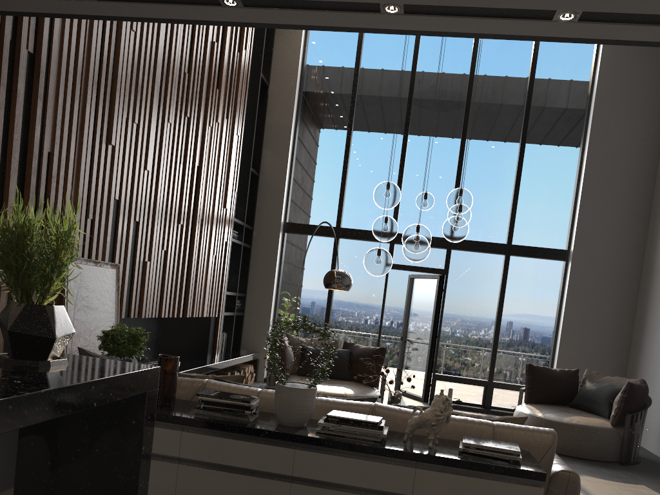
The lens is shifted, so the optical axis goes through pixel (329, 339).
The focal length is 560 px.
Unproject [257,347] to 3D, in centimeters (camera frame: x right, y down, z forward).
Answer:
(-113, 12, 879)

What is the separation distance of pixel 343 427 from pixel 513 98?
7.34 m

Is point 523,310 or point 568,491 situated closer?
point 568,491

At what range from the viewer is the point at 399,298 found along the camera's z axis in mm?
25911

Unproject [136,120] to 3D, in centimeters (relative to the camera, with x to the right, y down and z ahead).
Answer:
(-158, -180, 463)

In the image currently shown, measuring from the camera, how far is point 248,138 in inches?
322

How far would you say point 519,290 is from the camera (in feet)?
27.6

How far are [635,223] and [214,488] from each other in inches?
292

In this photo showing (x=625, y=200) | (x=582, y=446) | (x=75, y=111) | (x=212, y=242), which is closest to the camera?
(x=75, y=111)

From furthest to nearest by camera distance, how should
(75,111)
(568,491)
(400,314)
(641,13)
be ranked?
1. (400,314)
2. (75,111)
3. (568,491)
4. (641,13)

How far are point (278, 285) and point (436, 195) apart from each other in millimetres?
2783

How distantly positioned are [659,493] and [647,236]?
4.25 meters

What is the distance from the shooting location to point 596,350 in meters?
8.04

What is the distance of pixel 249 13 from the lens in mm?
2655

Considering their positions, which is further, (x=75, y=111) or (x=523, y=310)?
(x=523, y=310)

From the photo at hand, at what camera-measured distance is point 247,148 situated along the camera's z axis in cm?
818

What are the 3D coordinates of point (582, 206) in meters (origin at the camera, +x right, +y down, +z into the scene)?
(3.57, -1.88, 7.98)

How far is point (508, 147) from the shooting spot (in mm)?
8357

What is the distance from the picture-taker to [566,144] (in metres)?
8.23

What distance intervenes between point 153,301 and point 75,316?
1.33 m

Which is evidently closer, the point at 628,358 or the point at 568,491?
the point at 568,491

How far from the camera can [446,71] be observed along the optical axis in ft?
27.7

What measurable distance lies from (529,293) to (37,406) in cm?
832
